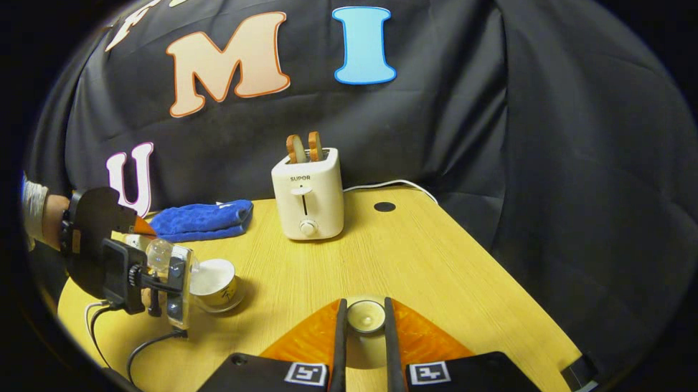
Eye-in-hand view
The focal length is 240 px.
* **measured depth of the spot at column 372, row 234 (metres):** 0.46
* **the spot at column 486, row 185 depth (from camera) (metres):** 0.63
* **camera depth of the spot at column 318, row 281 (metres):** 0.34
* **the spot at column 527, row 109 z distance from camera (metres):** 0.46
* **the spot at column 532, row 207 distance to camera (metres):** 0.51
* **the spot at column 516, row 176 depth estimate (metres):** 0.55
